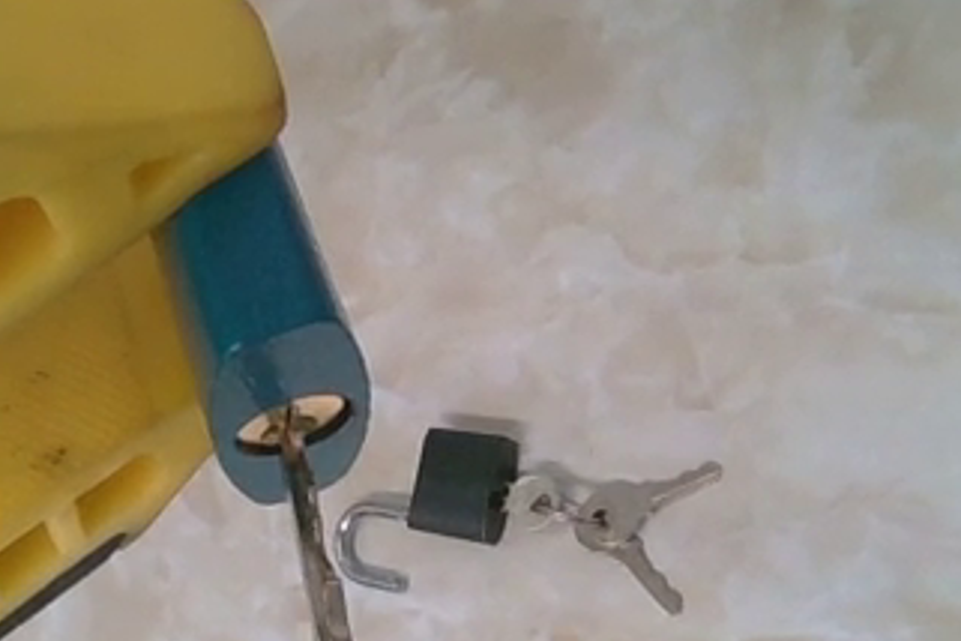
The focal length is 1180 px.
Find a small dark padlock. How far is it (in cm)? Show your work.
Position in the image: (465, 480)
Edges: (451, 538), (475, 433)
Span in the image = √((475 − 451)² + (538 − 433)²) = 108 px
Actual span ≈ 3.2 cm
Distance from the camera = focal length × actual span / span in the image = 1180 × 3.2 / 108 = 35.0 cm
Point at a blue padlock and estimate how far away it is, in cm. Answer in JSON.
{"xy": [255, 307], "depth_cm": 9.5}
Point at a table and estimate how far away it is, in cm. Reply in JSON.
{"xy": [938, 22], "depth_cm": 32.4}
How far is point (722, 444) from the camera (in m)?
0.318
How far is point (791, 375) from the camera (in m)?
0.313
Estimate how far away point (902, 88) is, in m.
0.324
